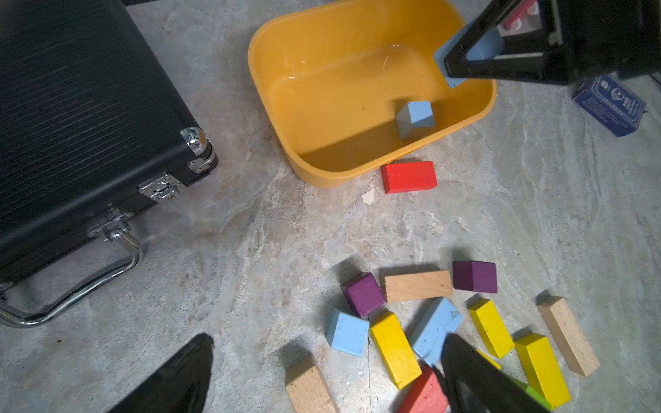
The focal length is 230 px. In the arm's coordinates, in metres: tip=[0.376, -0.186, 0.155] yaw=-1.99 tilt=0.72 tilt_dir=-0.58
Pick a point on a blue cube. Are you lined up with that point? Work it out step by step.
Blue cube: pixel (347, 327)
Where the gripper would land, going straight down: (306, 299)
Offset right in the picture ~ 0.036 m
Offset up in the picture ~ -0.020 m
Picture right, in the arm's axes = (cos(yaw), sin(yaw)) = (cos(-1.99), sin(-1.99)) = (-0.407, -0.913)
Picture up, in the arm's axes = (-sin(yaw), cos(yaw)) = (0.913, -0.407)
Move = offset right * picture right + offset up * picture up = 0.036 * (-0.407, -0.913) + (-0.020) * (0.913, -0.407) = (-0.033, -0.025) m
Goal = tip + move = (0.376, -0.186) + (-0.033, -0.025) = (0.343, -0.211) m
Length of the move = sqrt((-0.033)**2 + (-0.025)**2) = 0.041 m
Lined up (within 0.02 m)? 0.041 >= 0.02, so no
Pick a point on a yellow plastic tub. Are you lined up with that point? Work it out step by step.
Yellow plastic tub: pixel (341, 61)
Where the gripper would land, going straight down: (306, 299)
Offset right in the picture ~ 0.038 m
Offset up in the picture ~ 0.271 m
Picture right, in the arm's axes = (cos(yaw), sin(yaw)) = (cos(-1.99), sin(-1.99)) = (-0.407, -0.913)
Picture up, in the arm's axes = (-sin(yaw), cos(yaw)) = (0.913, -0.407)
Move = offset right * picture right + offset up * picture up = 0.038 * (-0.407, -0.913) + 0.271 * (0.913, -0.407) = (0.232, -0.145) m
Goal = tip + move = (0.376, -0.186) + (0.232, -0.145) = (0.608, -0.331) m
Length of the move = sqrt(0.232**2 + (-0.145)**2) = 0.274 m
Lined up (within 0.02 m)? 0.274 >= 0.02, so no
